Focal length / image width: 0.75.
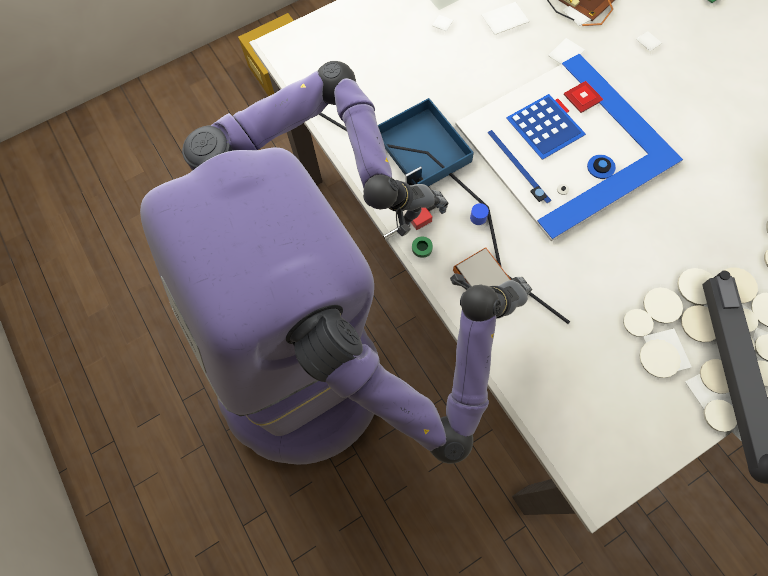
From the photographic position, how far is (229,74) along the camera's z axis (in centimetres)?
268.7

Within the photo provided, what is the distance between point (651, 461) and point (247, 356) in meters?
0.919

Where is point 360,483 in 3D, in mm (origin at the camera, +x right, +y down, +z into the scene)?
(-81, 675, 2004)

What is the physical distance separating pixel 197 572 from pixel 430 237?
1.362 m

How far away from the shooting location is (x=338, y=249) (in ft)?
3.675

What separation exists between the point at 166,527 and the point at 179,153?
1518 millimetres

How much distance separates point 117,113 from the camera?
262.7cm

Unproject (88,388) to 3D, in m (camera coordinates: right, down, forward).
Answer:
(-1.101, 0.374, 2.161)

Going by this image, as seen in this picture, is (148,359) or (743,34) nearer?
(743,34)

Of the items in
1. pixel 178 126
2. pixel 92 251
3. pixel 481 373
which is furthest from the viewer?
pixel 178 126

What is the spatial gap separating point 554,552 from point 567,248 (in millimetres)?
1056

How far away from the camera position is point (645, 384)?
1360 mm

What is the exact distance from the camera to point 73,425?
83.15 inches

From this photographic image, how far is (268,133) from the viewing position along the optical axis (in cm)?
125.0

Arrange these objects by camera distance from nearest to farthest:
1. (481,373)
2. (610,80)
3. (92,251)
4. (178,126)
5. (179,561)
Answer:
(481,373)
(610,80)
(179,561)
(92,251)
(178,126)

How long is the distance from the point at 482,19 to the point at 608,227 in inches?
30.63

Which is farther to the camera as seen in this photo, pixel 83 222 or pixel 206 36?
pixel 206 36

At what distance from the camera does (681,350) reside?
138.2cm

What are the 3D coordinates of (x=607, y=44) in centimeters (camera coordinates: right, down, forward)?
(66.9, -72.9, 173.6)

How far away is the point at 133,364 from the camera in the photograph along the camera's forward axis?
7.182 ft

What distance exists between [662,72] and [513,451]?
1.296 metres

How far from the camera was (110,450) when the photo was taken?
6.806ft

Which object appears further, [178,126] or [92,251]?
[178,126]
